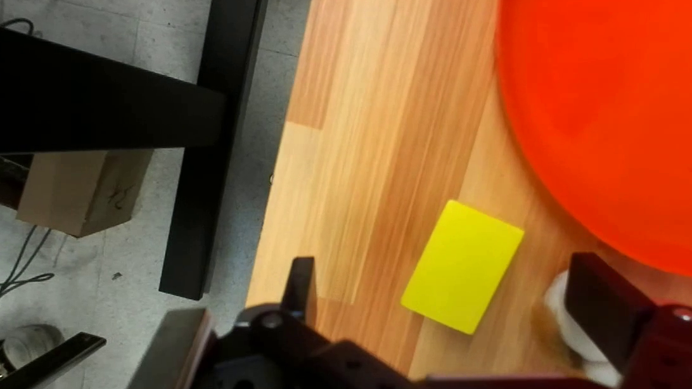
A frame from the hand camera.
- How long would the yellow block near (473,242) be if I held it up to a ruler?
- 4 centimetres
